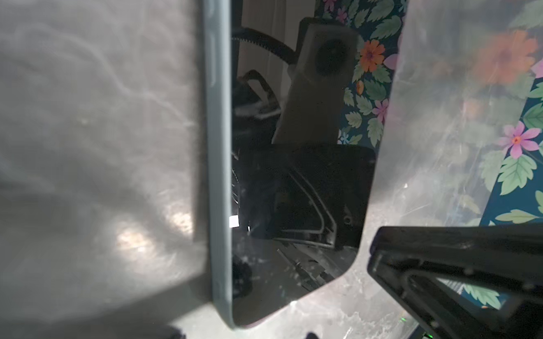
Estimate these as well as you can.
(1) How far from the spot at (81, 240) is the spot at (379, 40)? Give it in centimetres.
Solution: About 11.2cm
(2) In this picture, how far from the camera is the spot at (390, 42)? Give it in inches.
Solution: About 4.3in
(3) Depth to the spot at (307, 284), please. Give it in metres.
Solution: About 0.114m
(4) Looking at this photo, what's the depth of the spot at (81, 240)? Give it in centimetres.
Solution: About 5.9cm
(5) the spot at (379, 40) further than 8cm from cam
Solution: Yes
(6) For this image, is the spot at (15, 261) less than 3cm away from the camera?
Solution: No
